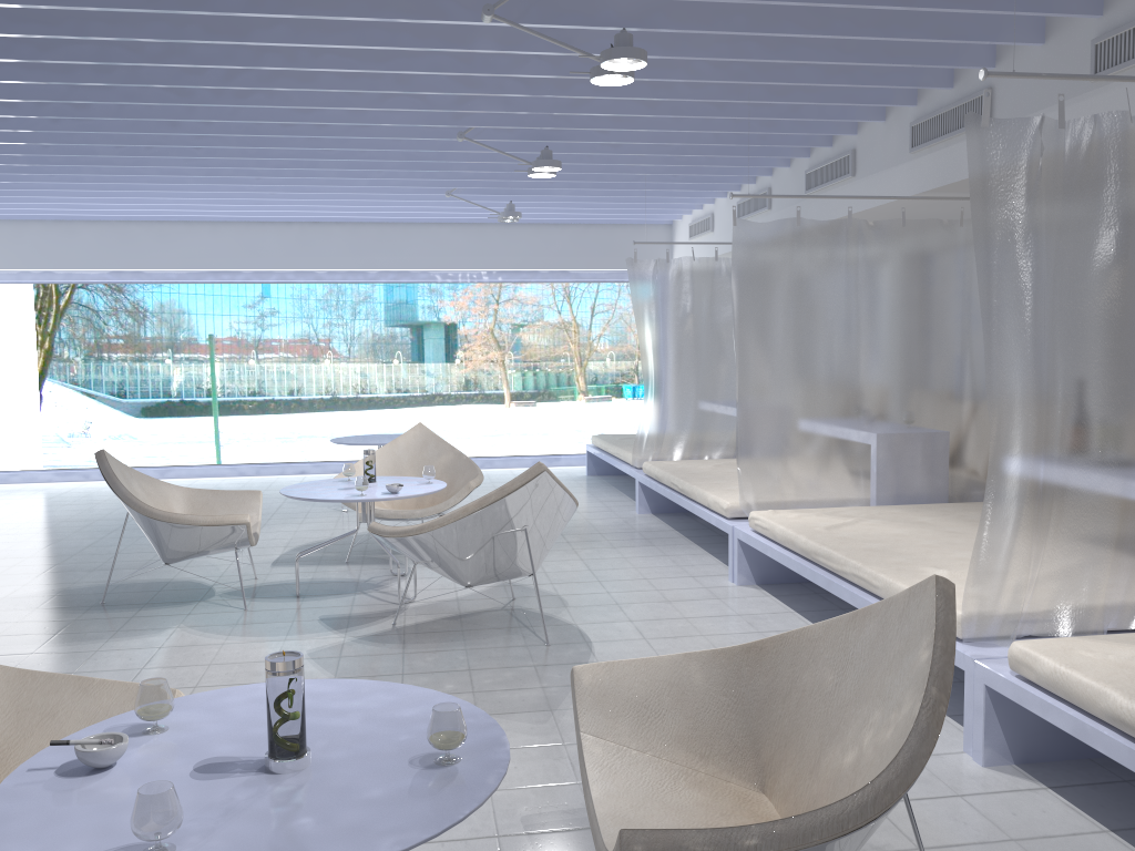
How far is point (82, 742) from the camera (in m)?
1.64
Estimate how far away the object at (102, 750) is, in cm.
164.3
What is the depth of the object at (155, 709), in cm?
179.4
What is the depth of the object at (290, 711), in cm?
163.5
